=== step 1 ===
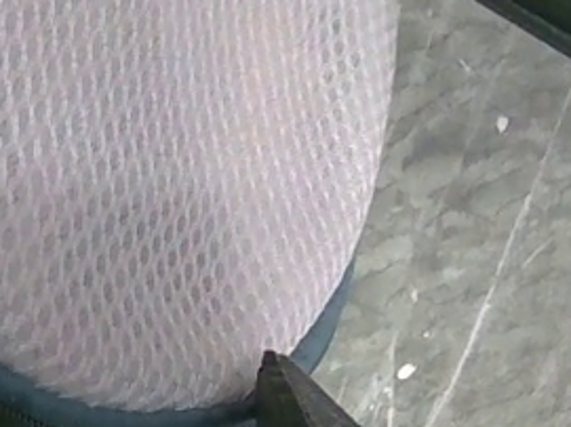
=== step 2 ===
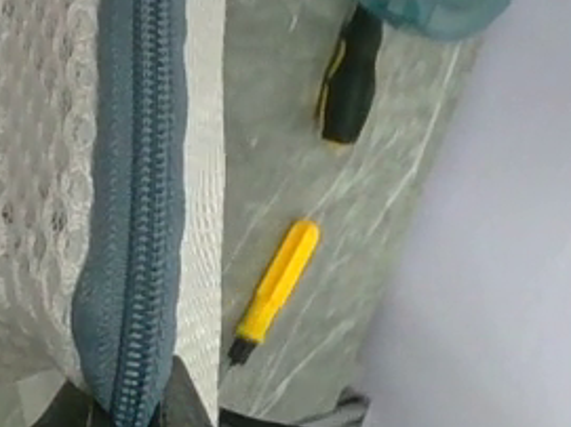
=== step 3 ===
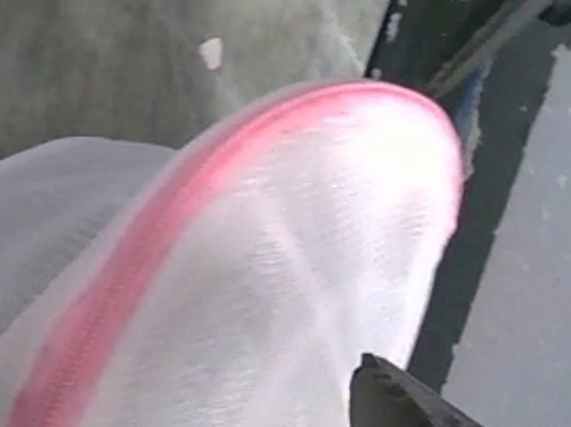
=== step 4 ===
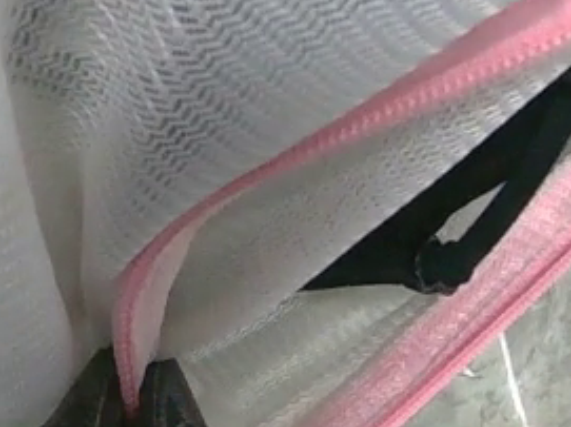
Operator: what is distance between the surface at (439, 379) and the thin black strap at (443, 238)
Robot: 30 mm.
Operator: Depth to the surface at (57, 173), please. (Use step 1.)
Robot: 114 mm.
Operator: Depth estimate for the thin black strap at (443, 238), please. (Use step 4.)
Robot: 178 mm.
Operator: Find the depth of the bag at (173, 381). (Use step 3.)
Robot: 149 mm.
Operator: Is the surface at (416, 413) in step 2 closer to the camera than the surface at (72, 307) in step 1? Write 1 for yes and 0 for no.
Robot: 0
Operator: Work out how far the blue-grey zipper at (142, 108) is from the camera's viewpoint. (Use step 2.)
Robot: 104 mm.
